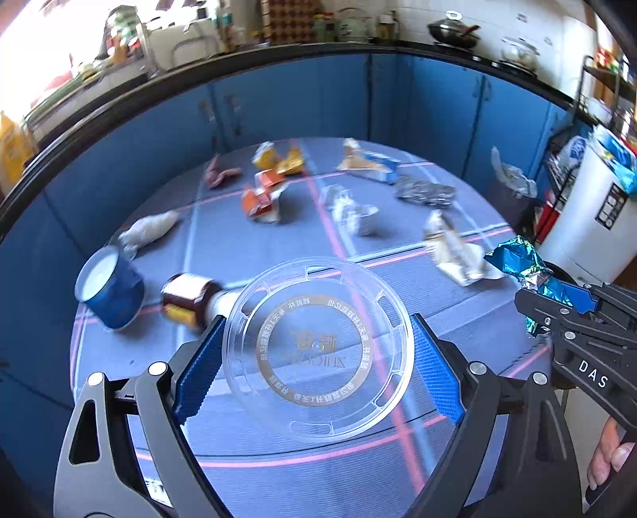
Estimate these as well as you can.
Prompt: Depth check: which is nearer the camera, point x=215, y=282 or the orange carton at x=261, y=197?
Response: point x=215, y=282

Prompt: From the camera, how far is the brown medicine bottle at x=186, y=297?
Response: 16.4 cm

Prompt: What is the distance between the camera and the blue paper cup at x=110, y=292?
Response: 17.2 cm

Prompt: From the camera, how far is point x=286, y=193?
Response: 30.9 cm

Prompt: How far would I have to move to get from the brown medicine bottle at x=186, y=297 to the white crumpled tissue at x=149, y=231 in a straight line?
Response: 15.7 cm

